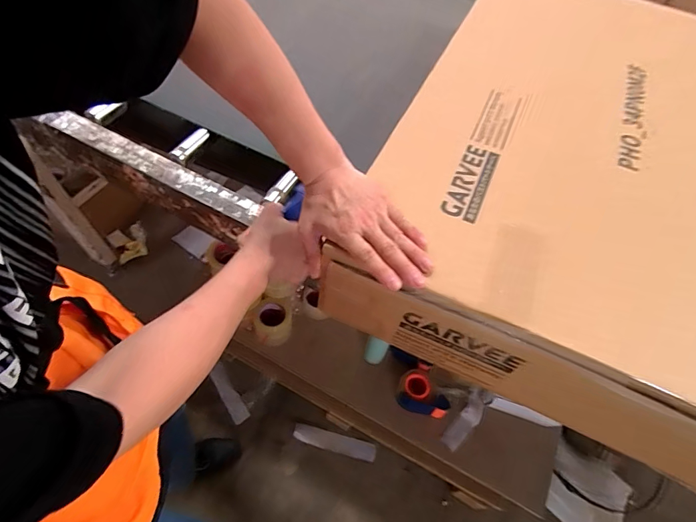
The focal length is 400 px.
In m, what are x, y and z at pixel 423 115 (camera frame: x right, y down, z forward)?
(0.188, -0.361, 0.989)

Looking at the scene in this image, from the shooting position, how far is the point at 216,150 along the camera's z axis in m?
0.792

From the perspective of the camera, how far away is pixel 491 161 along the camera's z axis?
0.519 m

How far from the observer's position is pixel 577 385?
1.360ft

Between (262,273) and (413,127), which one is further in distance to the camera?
(413,127)

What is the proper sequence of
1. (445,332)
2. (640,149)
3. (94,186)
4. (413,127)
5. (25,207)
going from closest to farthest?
(25,207) → (445,332) → (640,149) → (413,127) → (94,186)

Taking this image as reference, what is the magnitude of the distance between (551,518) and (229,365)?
105.3 centimetres

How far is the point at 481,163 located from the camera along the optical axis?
0.515 metres

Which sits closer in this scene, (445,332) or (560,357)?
(560,357)

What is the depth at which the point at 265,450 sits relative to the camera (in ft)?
3.818

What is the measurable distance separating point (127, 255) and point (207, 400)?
2.016ft

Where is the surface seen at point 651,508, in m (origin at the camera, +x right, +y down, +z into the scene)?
(0.871, 0.710, 1.142)

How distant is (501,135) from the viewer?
547 mm

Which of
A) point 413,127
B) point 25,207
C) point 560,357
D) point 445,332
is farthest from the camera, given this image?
point 413,127

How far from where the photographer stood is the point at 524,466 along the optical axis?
104.6 cm

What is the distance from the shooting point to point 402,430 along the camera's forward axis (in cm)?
111.7

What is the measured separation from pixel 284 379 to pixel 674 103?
1.086m

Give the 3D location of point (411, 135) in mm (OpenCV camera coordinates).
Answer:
(165, -327, 1039)

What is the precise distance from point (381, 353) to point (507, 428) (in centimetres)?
40.1

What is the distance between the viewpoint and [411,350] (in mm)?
515

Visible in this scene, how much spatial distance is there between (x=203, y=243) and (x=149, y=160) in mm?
863

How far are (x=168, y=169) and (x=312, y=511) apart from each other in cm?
97.4

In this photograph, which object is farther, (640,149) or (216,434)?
(216,434)
